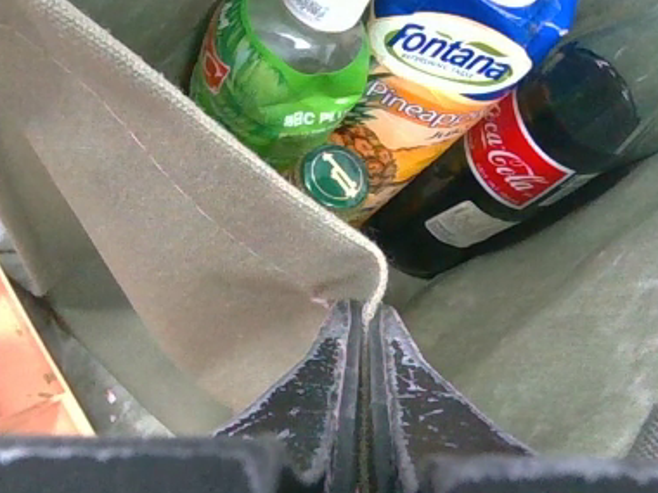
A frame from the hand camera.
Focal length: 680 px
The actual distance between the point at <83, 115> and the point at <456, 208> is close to 9.5 inches.
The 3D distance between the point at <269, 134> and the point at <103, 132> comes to 4.7 inches.
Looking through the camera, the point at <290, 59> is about 9.5 inches away.
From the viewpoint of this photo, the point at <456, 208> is 14.2 inches away.
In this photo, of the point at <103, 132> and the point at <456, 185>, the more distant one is the point at <456, 185>.
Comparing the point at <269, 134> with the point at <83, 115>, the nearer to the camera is the point at <83, 115>.
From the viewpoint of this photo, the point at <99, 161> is 6.5 inches away.
